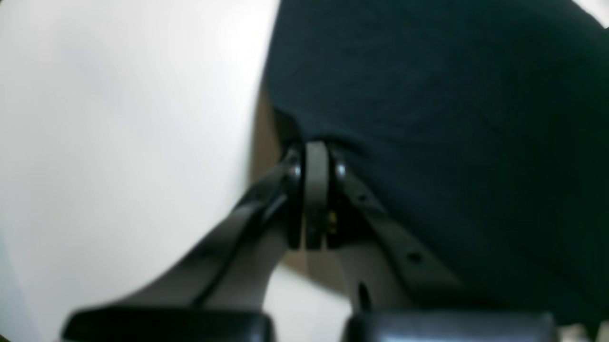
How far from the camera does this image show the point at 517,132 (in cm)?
22.8

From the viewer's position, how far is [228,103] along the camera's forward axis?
8.85 inches

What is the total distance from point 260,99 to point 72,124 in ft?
0.483

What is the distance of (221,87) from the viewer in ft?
0.740

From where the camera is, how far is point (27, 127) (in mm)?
193

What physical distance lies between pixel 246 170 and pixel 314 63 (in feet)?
0.355

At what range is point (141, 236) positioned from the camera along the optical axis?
199mm

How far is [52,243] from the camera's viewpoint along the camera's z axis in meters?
0.187

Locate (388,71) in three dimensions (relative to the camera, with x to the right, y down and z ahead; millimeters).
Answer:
(69, -89, 225)

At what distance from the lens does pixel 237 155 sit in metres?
0.220

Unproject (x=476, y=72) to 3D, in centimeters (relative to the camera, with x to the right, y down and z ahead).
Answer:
(15.0, -9.1, 23.1)

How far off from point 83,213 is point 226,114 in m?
0.132

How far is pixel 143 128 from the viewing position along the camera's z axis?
20.9cm

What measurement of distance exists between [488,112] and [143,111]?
0.296m
